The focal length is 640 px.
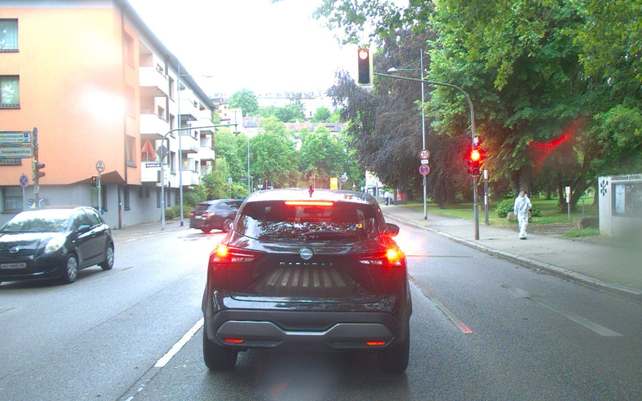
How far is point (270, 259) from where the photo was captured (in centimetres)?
507

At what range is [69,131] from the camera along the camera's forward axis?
33523 mm

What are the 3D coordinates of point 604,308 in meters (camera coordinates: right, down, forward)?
(4.11, 1.50, 9.19)

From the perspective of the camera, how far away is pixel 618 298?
33.2 feet

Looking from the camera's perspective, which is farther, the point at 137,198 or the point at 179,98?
the point at 179,98

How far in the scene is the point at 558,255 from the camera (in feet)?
52.2

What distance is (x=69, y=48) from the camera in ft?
110

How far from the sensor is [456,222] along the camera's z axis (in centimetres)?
3409

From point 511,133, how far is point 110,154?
21.5 meters

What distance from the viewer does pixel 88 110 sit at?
110 feet

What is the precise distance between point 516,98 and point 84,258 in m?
25.9

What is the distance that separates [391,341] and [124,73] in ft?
109

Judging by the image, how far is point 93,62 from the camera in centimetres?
3357

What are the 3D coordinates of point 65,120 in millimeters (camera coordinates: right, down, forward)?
(-13239, -3959, 33539)

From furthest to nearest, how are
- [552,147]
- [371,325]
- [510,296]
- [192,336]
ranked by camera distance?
[552,147] → [510,296] → [192,336] → [371,325]

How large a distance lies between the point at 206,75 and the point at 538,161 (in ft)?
65.7

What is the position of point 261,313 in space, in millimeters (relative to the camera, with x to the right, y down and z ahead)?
(-471, 851, 5077)

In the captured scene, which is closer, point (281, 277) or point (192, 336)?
point (281, 277)

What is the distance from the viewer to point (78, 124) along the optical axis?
110 feet

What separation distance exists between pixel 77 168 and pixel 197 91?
31.3m

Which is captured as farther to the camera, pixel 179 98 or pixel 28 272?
pixel 179 98

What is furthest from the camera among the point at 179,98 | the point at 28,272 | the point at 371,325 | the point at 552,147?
the point at 179,98

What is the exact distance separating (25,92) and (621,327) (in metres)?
32.5
